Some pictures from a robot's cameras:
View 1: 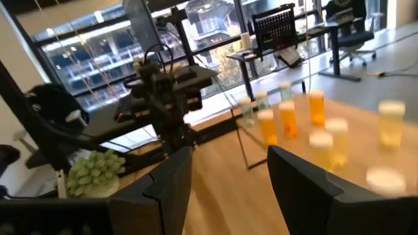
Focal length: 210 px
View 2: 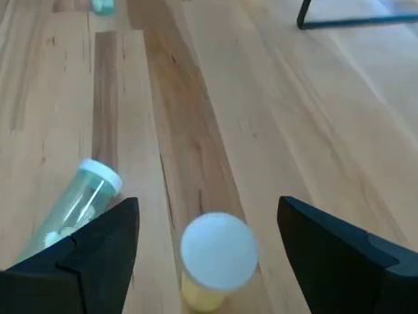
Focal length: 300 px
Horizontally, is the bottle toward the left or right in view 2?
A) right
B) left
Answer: B)
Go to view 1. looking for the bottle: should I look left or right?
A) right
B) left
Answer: A)
